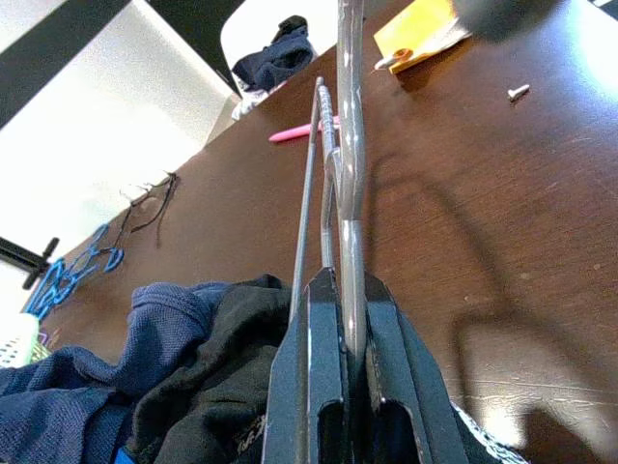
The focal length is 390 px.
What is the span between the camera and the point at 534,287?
17.7 cm

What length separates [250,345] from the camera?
20.5 cm

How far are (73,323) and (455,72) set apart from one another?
1.944 ft

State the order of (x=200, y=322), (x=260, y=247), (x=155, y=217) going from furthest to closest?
(x=155, y=217)
(x=260, y=247)
(x=200, y=322)

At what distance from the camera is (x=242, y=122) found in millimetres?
607

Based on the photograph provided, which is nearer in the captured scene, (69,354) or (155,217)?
(69,354)

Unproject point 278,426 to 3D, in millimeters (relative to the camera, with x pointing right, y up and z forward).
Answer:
(-5, -32, 62)

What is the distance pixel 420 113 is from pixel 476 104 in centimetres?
4.7

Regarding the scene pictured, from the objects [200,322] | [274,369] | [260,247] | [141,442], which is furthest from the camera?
[260,247]

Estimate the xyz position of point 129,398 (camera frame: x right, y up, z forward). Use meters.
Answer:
(-0.097, -0.092, 0.209)

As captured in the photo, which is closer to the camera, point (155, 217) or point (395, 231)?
point (395, 231)

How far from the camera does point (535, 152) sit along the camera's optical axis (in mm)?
218

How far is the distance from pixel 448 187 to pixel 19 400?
0.831ft

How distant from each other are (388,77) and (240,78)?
0.643m

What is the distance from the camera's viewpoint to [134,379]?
20.6cm

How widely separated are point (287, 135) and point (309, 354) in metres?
0.393

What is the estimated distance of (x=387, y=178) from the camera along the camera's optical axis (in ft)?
0.937

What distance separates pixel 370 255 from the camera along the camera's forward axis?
252mm

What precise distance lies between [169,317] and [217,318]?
32 mm

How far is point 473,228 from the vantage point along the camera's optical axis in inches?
8.45

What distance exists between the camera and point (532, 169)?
21.2 cm

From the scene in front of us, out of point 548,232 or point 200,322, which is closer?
point 548,232

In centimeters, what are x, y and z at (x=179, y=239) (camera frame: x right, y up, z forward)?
(-16.6, -1.5, 49.7)
